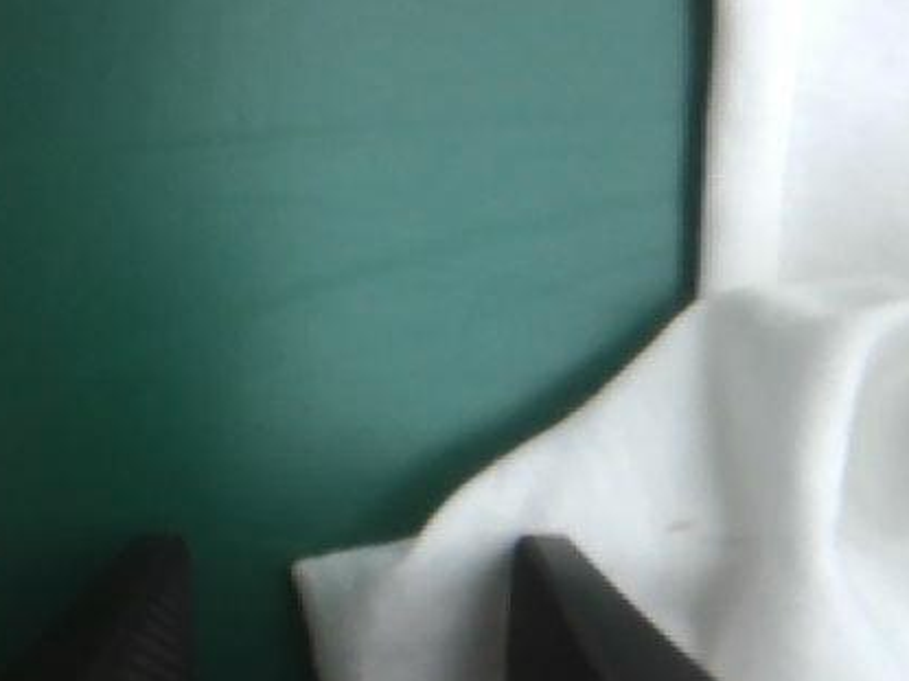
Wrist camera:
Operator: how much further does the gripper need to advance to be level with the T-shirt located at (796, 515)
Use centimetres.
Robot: Approximately 1.5 cm.
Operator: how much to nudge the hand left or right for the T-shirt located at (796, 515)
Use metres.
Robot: Right by 0.053 m.
